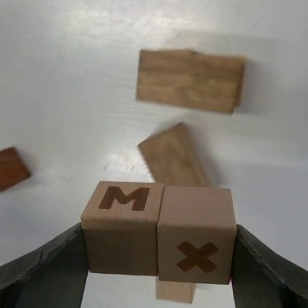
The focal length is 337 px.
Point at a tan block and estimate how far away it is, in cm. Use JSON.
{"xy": [178, 292], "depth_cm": 26.3}
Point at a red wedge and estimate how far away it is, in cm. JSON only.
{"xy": [4, 168], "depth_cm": 26.6}
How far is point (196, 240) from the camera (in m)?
0.133
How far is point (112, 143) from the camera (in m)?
0.265
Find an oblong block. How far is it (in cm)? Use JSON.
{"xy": [173, 154], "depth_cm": 22.8}
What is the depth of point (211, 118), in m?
0.243
